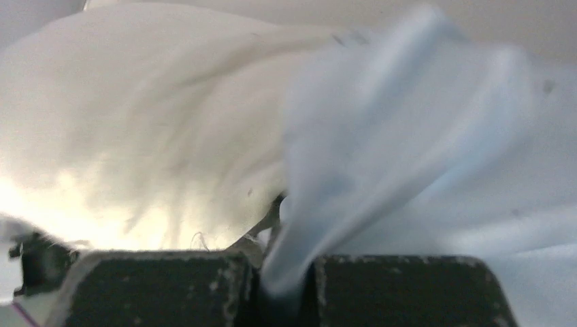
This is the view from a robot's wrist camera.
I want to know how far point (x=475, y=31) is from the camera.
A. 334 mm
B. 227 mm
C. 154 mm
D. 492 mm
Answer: A
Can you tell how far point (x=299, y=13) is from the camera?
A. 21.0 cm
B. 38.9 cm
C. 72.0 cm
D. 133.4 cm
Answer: B
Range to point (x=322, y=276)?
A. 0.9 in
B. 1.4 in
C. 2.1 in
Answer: B
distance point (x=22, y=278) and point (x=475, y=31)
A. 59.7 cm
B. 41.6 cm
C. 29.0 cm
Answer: A
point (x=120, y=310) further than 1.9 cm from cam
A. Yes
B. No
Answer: A
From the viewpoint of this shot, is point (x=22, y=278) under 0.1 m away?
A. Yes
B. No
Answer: B
